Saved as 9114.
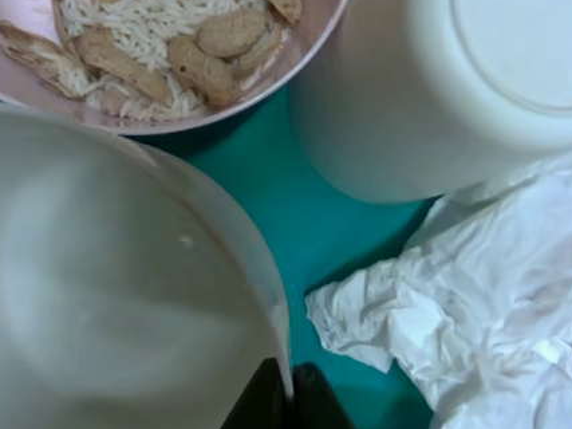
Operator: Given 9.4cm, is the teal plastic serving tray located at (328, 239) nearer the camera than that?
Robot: nope
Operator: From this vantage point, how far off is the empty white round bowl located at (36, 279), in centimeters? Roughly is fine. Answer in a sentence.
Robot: Measured from the camera, the empty white round bowl located at (36, 279) is 12cm away.
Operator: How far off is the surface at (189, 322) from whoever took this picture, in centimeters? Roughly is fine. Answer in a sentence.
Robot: The picture puts the surface at (189, 322) at a depth of 13cm.
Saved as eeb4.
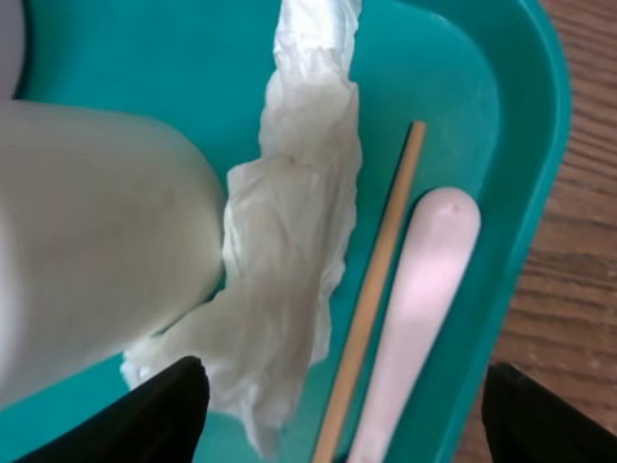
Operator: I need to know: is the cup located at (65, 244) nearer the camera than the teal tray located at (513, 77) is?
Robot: yep
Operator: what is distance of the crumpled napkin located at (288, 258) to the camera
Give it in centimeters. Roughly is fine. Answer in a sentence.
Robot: The crumpled napkin located at (288, 258) has a depth from the camera of 12cm.
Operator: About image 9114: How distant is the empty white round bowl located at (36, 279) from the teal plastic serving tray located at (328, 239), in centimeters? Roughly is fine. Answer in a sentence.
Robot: A string stretched from the teal plastic serving tray located at (328, 239) to the empty white round bowl located at (36, 279) would measure 10cm.
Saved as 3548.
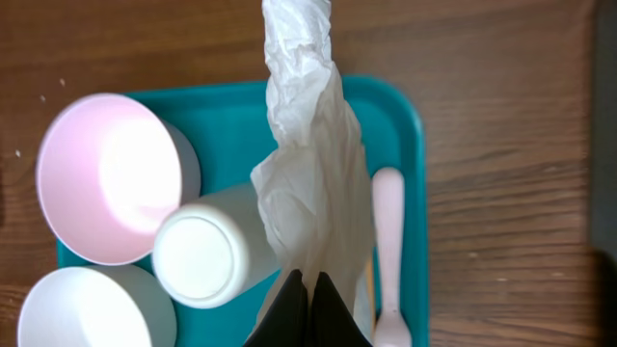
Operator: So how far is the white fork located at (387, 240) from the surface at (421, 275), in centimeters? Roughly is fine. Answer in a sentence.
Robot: The straight-line distance between the white fork located at (387, 240) and the surface at (421, 275) is 3cm.
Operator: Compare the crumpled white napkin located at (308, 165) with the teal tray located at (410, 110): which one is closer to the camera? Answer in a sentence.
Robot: When the crumpled white napkin located at (308, 165) and the teal tray located at (410, 110) are compared by distance to the camera, the closer is the crumpled white napkin.
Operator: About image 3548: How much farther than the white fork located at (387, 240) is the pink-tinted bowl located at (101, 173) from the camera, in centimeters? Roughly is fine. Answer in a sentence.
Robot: The distance from the camera to the pink-tinted bowl located at (101, 173) minus the distance to the white fork located at (387, 240) comes out to 4cm.
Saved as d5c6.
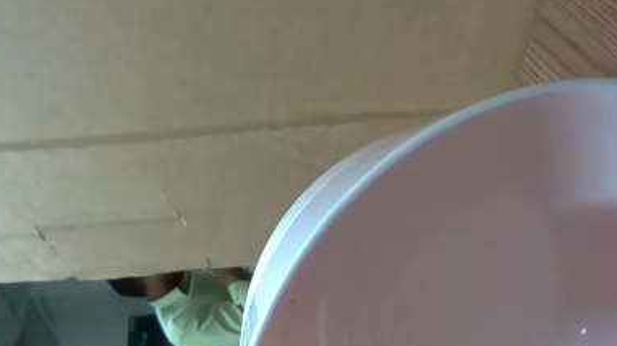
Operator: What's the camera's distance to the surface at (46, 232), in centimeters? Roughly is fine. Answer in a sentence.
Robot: The scene depth at the surface at (46, 232) is 40cm.
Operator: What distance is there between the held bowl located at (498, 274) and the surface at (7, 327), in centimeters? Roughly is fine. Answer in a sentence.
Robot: The straight-line distance between the held bowl located at (498, 274) and the surface at (7, 327) is 371cm.
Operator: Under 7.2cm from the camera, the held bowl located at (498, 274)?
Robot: nope
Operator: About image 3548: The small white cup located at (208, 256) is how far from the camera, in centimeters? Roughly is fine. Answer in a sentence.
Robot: The z-distance from the camera to the small white cup located at (208, 256) is 16cm.
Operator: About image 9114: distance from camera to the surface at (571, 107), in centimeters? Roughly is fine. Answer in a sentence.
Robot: The camera sees the surface at (571, 107) at a depth of 8cm.
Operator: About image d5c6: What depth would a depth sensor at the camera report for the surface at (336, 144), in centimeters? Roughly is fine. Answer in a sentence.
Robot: From the look of it, the surface at (336, 144) is 40cm from the camera.
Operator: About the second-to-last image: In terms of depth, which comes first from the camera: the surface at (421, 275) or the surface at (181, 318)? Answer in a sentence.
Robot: Out of the surface at (421, 275) and the surface at (181, 318), closest to the camera is the surface at (421, 275).
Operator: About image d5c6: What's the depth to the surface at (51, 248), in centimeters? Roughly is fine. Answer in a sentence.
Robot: The scene depth at the surface at (51, 248) is 41cm.
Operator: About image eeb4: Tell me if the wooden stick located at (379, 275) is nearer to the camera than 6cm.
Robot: nope
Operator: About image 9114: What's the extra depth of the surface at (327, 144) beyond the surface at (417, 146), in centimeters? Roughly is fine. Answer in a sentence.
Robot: The surface at (327, 144) is farther from the camera than the surface at (417, 146) by 3cm.
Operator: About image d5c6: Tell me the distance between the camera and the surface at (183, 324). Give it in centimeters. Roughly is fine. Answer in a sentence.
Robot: The z-distance from the camera to the surface at (183, 324) is 146cm.
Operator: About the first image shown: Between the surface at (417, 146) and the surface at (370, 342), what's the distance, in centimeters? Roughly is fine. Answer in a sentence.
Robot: The surface at (417, 146) and the surface at (370, 342) sit about 7cm from each other.
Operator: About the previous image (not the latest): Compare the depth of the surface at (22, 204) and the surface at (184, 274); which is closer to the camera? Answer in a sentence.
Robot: Between the surface at (22, 204) and the surface at (184, 274), the lens is nearest to the surface at (184, 274).
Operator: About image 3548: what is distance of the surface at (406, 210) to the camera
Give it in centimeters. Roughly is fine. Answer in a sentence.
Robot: The distance from the camera to the surface at (406, 210) is 22cm.
